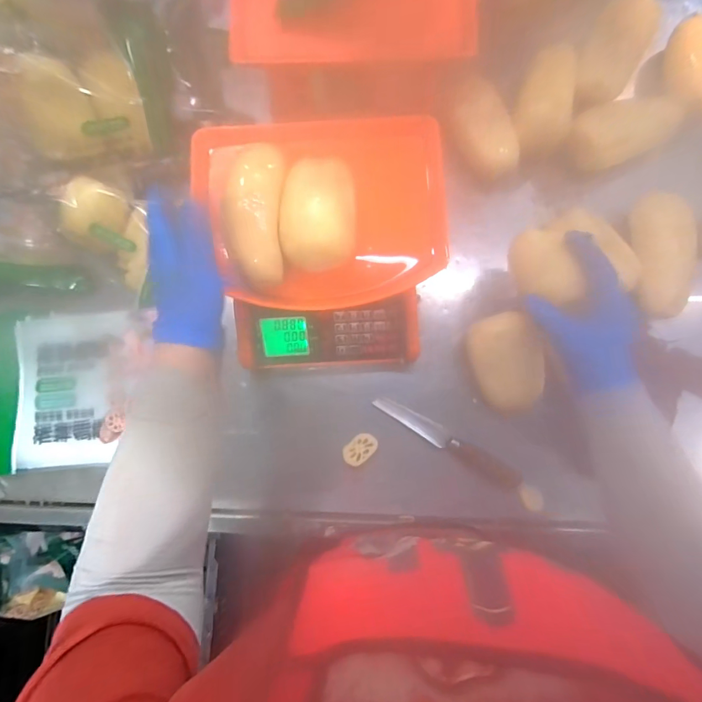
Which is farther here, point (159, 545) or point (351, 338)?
point (351, 338)

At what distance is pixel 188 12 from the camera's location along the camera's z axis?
0.480 m

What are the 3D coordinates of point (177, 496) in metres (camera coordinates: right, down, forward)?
(-0.139, 0.116, 0.311)

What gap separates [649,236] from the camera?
1.677 feet

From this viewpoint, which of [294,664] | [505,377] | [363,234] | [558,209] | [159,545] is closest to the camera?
[294,664]

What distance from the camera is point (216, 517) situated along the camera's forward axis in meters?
0.512

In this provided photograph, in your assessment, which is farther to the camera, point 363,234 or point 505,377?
point 505,377

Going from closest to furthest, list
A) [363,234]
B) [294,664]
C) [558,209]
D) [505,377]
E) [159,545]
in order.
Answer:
[294,664], [159,545], [363,234], [505,377], [558,209]

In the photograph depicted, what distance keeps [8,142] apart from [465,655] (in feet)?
2.011

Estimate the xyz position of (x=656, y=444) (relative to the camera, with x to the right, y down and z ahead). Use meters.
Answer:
(0.355, 0.109, 0.450)

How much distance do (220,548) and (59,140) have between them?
52.9 cm

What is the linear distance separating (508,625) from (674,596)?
346 mm

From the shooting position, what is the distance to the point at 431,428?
521 millimetres

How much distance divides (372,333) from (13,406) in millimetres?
491

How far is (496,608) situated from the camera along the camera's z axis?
0.227 metres

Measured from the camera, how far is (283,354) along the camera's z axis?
1.663 ft

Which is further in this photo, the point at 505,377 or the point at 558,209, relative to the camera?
the point at 558,209

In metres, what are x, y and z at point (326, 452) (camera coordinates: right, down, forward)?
(-0.033, 0.140, 0.531)

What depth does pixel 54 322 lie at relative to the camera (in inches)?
21.25

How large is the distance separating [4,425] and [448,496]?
1.976 ft

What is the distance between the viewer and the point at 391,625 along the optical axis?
0.221 meters

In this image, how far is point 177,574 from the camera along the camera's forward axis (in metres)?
0.306

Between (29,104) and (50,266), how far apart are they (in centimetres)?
20.2
